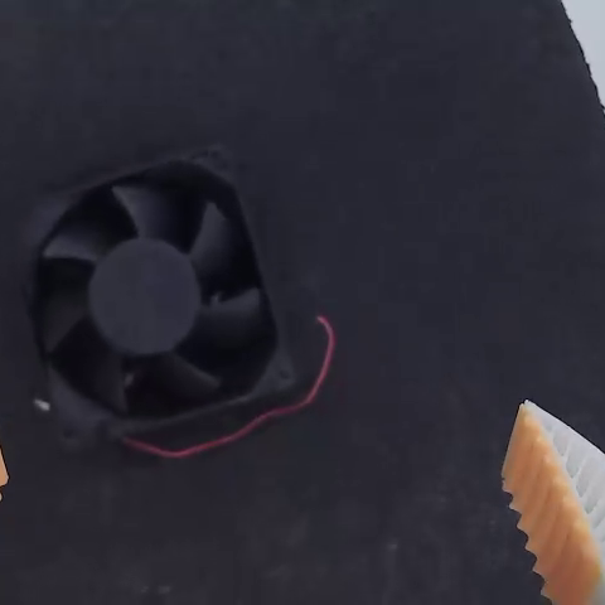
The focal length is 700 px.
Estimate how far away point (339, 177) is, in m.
0.285
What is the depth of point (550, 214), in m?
0.281
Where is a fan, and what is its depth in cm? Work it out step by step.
Location: (155, 316)
Edges: (113, 179), (179, 418)
Size in the image = √((179 − 113)² + (418 − 179)²) = 248 px
True size ≈ 9.7 cm
Distance = focal length × true size ÷ size in the image = 700 × 9.7 ÷ 248 = 27.4 cm
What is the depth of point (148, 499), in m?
0.288
